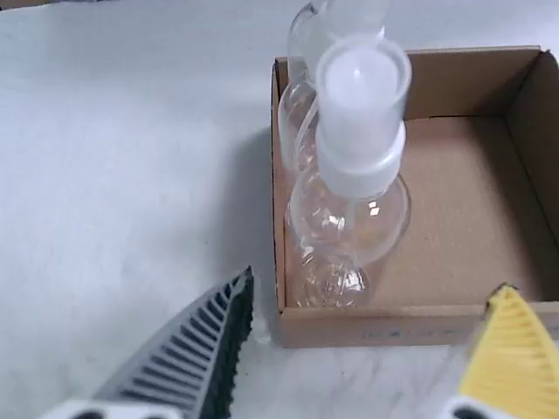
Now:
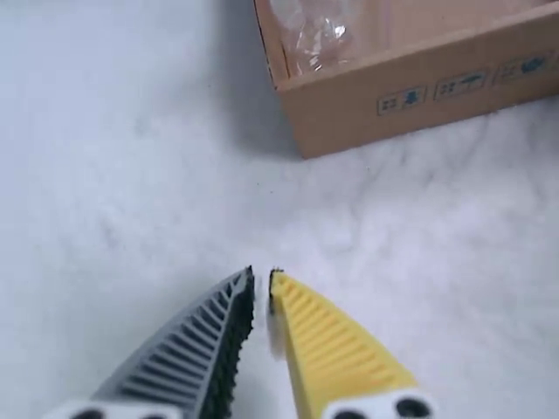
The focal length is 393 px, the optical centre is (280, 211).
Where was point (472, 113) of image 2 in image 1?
[440, 344]
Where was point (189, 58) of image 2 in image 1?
[192, 208]
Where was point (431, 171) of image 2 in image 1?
[398, 391]
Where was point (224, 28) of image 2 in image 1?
[230, 187]
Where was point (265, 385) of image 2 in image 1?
out of view
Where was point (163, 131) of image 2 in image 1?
[151, 278]
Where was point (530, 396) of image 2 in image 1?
out of view
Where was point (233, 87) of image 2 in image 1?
[229, 250]
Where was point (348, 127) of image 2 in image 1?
[333, 339]
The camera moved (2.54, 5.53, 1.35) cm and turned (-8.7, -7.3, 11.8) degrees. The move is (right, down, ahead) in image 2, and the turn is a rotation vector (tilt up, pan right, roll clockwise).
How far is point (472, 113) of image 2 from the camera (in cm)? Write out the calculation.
Match in image 1: (440, 344)
Lens distortion: small
With the camera's turn undone = (440, 344) rotated by (8.7, 7.3, -11.8) degrees = (514, 246)
Parallax in y = 246 - 113 = 133 px
Pixels from centre = 246 - 211 = 35 px
Depth = (focal length * move down - pixels from centre * move ahead) / parallax = (393 * 5.53 - 35 * 1.35) / 133 = (2173.29 - 47.25) / 133 = 2126.04 / 133 = 16.0 cm
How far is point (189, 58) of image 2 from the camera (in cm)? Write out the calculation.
Match in image 1: (192, 208)
Lens distortion: small
With the camera's turn undone = (192, 208) rotated by (8.7, 7.3, -11.8) degrees = (238, 162)
Parallax in y = 162 - 58 = 104 px
Pixels from centre = 162 - 211 = -49 px
Depth = (focal length * move down - pixels from centre * move ahead) / parallax = (393 * 5.53 - (-49) * 1.35) / 104 = (2173.29 - (-66.15)) / 104 = 2239.44 / 104 = 21.5 cm
